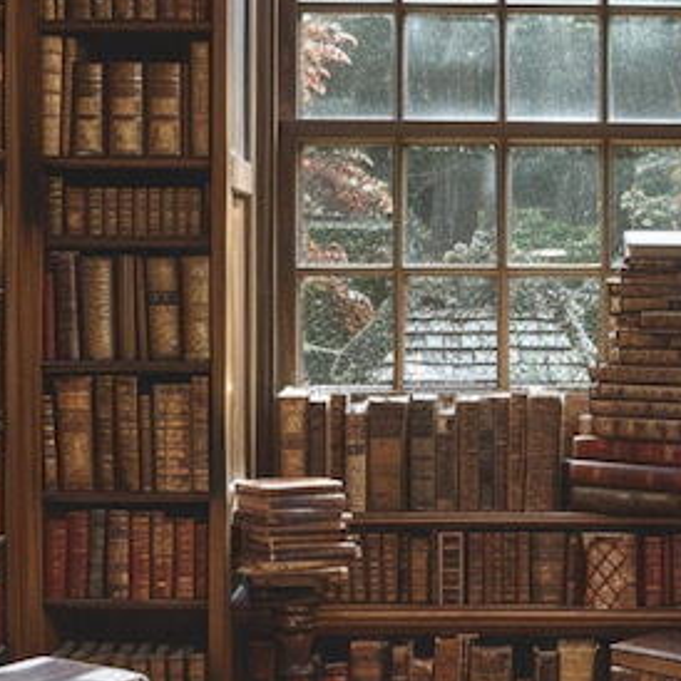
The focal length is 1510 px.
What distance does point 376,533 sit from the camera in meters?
4.48

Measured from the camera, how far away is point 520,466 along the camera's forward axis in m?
4.45

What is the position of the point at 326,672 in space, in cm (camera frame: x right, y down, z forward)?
(-4, 97, 440)

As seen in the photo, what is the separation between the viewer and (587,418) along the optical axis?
445 cm

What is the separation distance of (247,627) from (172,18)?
175 cm

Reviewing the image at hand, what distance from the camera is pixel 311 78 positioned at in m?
4.86

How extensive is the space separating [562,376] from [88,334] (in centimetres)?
147

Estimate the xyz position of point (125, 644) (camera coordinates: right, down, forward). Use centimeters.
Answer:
(-63, 90, 450)

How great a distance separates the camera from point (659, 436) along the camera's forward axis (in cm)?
430

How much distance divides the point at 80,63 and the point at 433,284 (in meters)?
1.26

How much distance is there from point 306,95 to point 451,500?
54.5 inches

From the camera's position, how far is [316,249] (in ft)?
15.9

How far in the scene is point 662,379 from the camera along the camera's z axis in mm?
4329

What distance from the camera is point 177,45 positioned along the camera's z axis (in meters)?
4.61

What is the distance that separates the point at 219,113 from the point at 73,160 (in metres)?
0.43

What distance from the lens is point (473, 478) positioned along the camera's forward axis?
4.46 meters

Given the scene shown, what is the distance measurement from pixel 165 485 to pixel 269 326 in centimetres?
67

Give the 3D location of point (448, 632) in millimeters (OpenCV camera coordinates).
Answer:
(322, 870, 4469)
